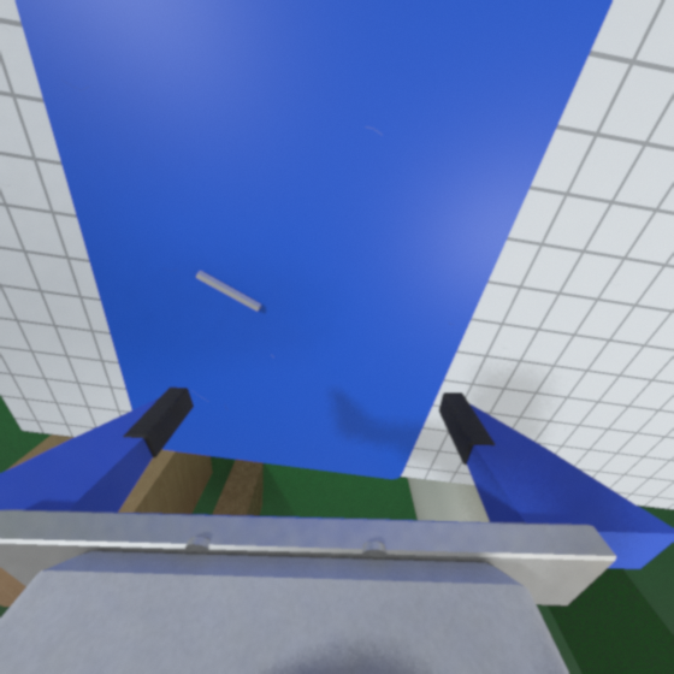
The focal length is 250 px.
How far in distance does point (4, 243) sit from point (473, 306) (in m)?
0.309

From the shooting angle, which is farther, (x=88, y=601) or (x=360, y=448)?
(x=360, y=448)

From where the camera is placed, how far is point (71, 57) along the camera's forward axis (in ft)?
0.395

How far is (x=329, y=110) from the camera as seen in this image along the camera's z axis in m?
0.127

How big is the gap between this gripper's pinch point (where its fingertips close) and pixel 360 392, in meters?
0.113

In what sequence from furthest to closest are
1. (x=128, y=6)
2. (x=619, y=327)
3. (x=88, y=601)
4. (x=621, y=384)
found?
(x=621, y=384)
(x=619, y=327)
(x=128, y=6)
(x=88, y=601)

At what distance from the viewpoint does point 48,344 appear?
197mm

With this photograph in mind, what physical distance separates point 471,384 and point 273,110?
0.221m

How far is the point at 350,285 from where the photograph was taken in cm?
16.8

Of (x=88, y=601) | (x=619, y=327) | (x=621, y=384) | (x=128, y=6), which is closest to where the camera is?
(x=88, y=601)

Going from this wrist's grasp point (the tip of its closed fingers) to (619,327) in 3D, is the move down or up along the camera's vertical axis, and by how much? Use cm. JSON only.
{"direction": "up", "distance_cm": 3.1}

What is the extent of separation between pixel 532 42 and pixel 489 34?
0.80 inches

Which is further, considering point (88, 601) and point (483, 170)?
point (483, 170)

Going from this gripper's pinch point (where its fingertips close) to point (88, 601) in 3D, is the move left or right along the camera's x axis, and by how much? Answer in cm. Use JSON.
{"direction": "left", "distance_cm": 3.1}

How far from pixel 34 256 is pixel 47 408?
0.482ft

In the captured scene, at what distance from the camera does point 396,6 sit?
11.0cm

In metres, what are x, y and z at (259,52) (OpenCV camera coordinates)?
(-0.036, -0.133, 0.118)

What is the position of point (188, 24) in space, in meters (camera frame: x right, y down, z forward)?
(-0.067, -0.141, 0.114)

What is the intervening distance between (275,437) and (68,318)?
0.184 metres

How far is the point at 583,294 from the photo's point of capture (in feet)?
0.549

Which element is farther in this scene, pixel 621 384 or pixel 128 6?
pixel 621 384

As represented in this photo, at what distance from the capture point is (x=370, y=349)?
19.0 centimetres

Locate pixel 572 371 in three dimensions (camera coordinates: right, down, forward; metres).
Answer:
(0.182, 0.027, 0.195)

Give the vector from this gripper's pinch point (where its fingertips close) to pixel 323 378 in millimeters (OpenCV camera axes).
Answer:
(-2, 8, 102)

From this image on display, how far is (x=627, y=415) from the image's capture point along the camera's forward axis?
0.703 feet

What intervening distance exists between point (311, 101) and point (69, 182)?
144 mm

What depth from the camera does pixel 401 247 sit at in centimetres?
15.6
